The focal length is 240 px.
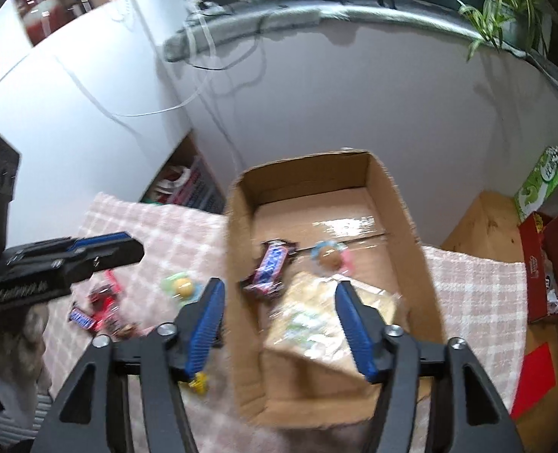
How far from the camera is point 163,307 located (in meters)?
0.262

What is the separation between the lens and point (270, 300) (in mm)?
242

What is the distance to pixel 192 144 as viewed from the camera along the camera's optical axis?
30.38 inches

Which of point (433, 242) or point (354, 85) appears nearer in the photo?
point (354, 85)

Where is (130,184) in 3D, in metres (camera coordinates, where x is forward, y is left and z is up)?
(0.528, 0.395, 0.111)

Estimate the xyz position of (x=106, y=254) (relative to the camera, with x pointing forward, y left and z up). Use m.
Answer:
(0.110, 0.101, -0.017)

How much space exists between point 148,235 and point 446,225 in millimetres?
905

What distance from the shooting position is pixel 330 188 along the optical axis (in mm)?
296

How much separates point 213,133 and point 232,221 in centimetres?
58.7

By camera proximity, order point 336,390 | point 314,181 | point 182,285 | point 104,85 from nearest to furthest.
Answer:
point 336,390 → point 182,285 → point 314,181 → point 104,85

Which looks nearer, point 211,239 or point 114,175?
point 211,239

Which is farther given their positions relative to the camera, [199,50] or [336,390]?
[199,50]

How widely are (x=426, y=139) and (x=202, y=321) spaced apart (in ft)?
2.029

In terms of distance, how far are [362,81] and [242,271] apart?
46.5 centimetres

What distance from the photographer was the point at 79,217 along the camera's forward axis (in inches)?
15.39

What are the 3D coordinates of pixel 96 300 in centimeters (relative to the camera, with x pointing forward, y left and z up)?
(25.2, 26.4, -10.9)

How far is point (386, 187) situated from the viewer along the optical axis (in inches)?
9.09

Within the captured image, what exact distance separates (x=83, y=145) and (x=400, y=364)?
0.605m

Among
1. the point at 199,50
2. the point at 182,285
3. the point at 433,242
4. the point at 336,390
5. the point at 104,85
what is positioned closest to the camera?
the point at 336,390

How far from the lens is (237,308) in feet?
0.651

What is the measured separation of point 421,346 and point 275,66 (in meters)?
0.572

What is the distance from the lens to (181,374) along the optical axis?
6.0 centimetres

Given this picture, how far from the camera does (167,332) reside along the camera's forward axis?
0.231 ft
